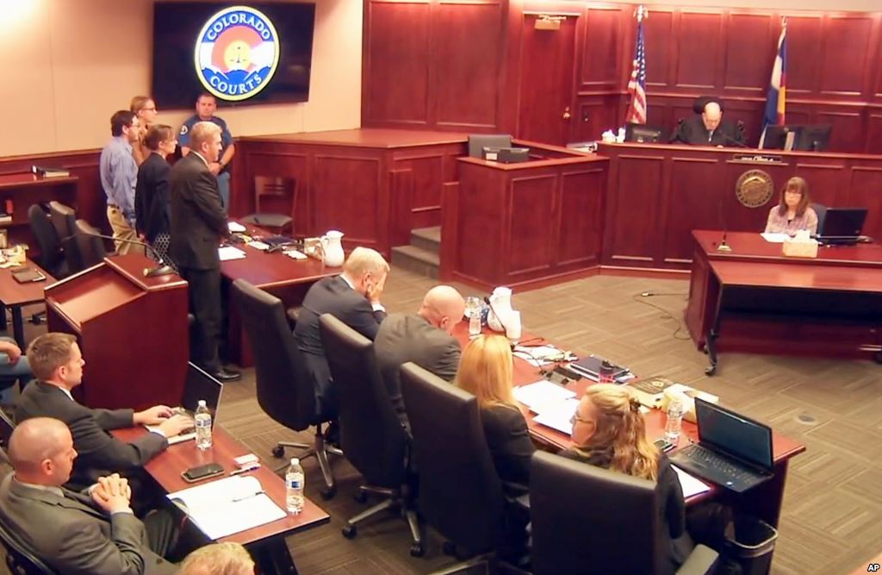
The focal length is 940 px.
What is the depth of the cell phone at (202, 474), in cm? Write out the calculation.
Opposite edges: (182, 478), (222, 467)
Actual size parallel to the image plane ≈ 15.8 cm
Size in pixels = sqrt((222 - 182)^2 + (478 - 467)^2) = 41 px
Depth = focal length * actual size / size in pixels = 940 * 15.8 / 41 = 362.2 cm
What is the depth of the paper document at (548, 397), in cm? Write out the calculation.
Opposite edges: (521, 404), (572, 391)
Actual size parallel to the image plane ≈ 24.5 cm
Size in pixels = sqrt((572 - 521)^2 + (404 - 391)^2) = 53 px
Depth = focal length * actual size / size in pixels = 940 * 24.5 / 53 = 434.5 cm
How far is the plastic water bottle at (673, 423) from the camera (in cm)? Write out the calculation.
Opposite edges: (675, 394), (672, 445)
Actual size parallel to the image plane ≈ 22.0 cm
Size in pixels = sqrt((675 - 672)^2 + (445 - 394)^2) = 51 px
Depth = focal length * actual size / size in pixels = 940 * 22.0 / 51 = 405.5 cm
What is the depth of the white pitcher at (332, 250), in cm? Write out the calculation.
Opposite edges: (332, 230), (334, 267)
Actual size parallel to the image plane ≈ 25.1 cm
Size in pixels = sqrt((334 - 332)^2 + (267 - 230)^2) = 37 px
Depth = focal length * actual size / size in pixels = 940 * 25.1 / 37 = 637.7 cm
